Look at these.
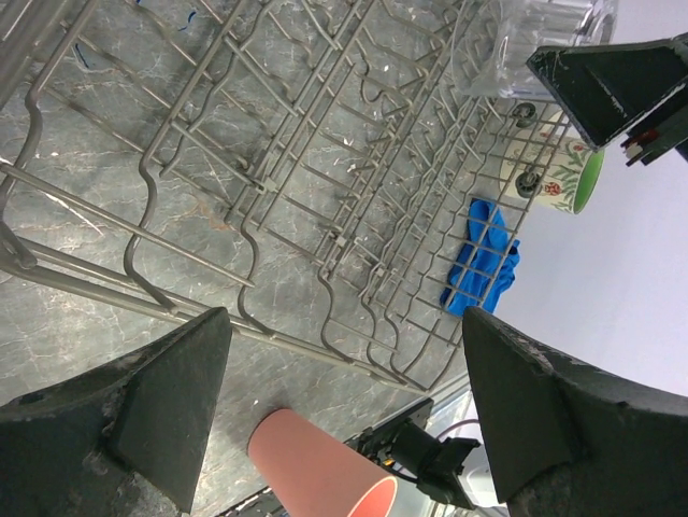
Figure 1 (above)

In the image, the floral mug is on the right.
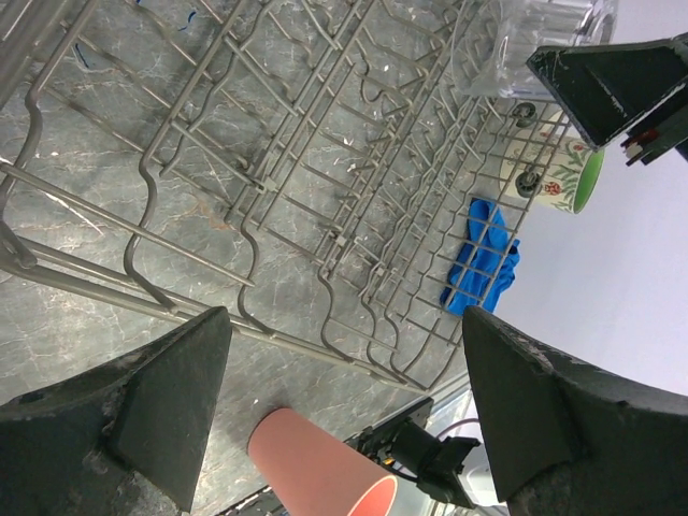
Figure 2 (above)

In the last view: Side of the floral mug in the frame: right.
